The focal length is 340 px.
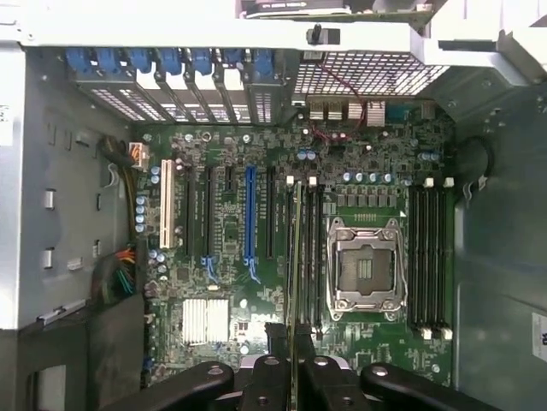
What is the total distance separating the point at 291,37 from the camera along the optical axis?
0.191 meters

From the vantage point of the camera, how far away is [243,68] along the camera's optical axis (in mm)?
230

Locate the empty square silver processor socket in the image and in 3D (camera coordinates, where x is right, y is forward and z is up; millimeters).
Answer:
(366,268), at (93, 336, -59)

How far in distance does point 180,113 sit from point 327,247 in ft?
0.616

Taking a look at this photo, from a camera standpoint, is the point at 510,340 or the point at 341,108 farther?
the point at 341,108

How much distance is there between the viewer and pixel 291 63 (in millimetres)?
242

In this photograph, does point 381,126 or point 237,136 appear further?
point 237,136

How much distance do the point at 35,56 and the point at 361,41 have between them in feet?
0.638

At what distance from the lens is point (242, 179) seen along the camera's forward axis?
33.9cm

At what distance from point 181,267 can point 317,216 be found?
0.476ft

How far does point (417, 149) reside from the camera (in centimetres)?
34.2

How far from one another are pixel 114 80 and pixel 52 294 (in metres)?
0.151

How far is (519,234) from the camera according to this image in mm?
249

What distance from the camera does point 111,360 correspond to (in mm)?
252

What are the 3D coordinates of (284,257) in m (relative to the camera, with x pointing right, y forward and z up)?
(0.011, 0.337, -0.048)

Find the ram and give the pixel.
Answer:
(295, 257)

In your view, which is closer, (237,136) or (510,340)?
(510,340)

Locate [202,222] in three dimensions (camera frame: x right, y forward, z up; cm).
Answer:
(-7.0, 33.6, -1.3)

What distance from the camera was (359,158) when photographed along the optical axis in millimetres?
340
